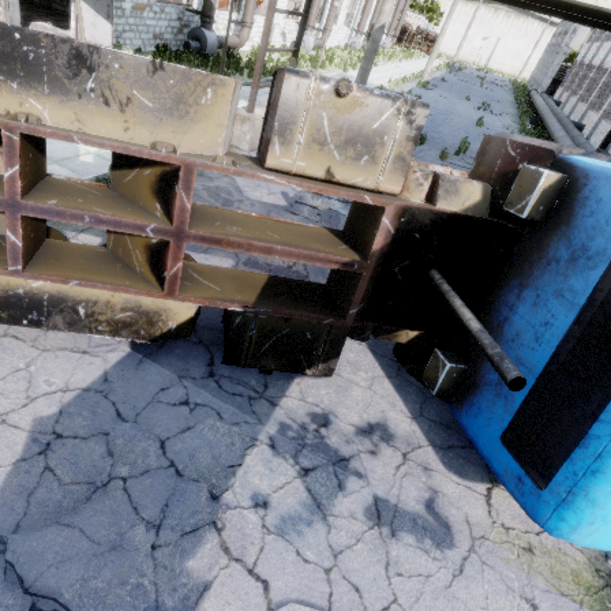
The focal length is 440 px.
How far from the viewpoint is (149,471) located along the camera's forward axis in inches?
148

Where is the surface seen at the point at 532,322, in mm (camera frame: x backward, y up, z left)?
(-4325, -158, -2059)

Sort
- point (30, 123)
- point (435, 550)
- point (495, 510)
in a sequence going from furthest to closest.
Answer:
point (495, 510) > point (435, 550) > point (30, 123)

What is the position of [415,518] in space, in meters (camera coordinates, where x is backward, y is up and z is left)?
(-4.27, -2.02, -1.00)

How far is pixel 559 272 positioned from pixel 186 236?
336cm

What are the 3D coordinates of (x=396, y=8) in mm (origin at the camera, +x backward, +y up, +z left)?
(-51288, 33647, -9844)

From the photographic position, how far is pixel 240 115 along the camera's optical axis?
35.8 ft

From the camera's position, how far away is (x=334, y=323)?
4.82 metres

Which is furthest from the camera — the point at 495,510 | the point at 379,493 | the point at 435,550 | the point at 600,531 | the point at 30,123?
the point at 495,510

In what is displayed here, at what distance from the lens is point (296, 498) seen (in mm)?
4026

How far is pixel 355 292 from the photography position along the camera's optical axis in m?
4.70

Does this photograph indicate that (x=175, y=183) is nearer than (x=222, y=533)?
No

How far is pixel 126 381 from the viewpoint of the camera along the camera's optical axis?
4.43m

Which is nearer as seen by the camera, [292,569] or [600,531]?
[292,569]

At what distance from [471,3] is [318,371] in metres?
85.4

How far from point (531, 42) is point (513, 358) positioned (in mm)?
84799

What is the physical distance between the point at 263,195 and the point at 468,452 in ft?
21.0

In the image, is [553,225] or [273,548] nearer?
[273,548]

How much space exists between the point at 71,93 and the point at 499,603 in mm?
5626

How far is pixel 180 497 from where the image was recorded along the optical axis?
3.64 meters

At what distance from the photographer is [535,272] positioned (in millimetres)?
4411

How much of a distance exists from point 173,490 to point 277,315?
6.44 ft

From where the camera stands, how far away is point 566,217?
164 inches
